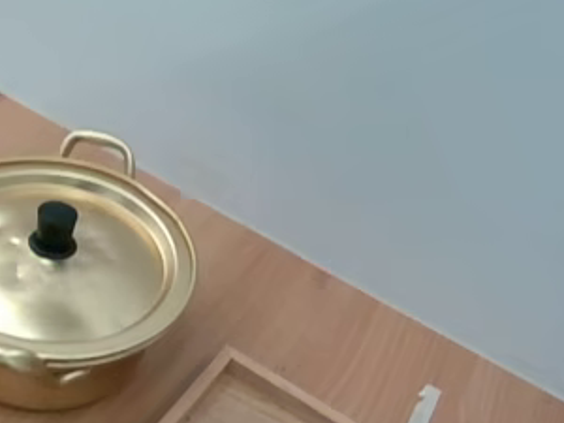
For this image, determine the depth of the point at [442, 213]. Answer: Approx. 52.3 cm.
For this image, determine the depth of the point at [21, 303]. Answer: Approx. 36.9 cm.
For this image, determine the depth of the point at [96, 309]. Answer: Approx. 38.4 cm.
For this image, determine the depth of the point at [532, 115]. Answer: Approx. 46.9 cm.
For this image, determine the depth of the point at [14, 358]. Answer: Approx. 32.0 cm.
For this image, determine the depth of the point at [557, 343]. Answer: Approx. 53.2 cm.
